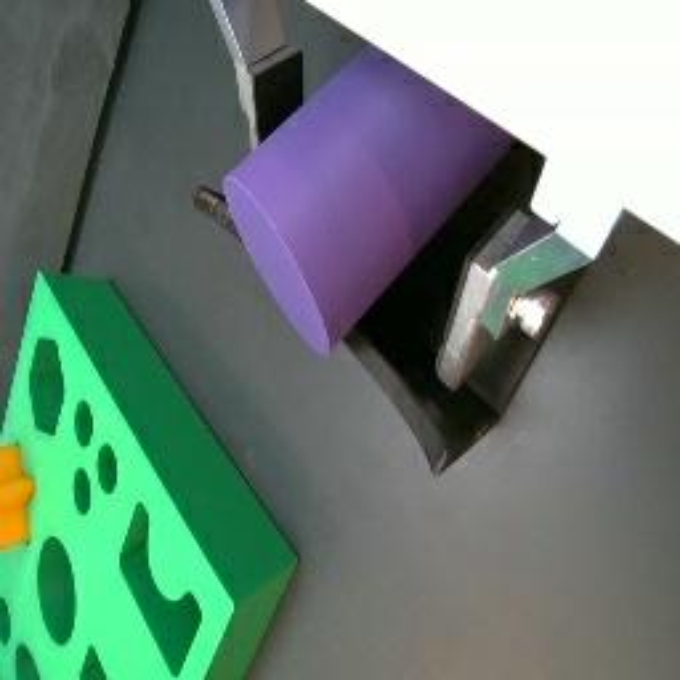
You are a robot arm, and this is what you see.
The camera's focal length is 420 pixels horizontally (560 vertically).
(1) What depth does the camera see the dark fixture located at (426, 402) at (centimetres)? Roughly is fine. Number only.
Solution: 13
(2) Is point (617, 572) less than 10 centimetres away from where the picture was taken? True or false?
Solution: False
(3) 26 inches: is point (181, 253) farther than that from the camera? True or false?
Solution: False
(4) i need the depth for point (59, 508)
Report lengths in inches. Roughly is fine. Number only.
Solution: 11
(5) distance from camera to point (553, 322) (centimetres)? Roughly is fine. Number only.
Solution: 16
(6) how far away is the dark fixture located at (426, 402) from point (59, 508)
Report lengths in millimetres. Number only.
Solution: 260
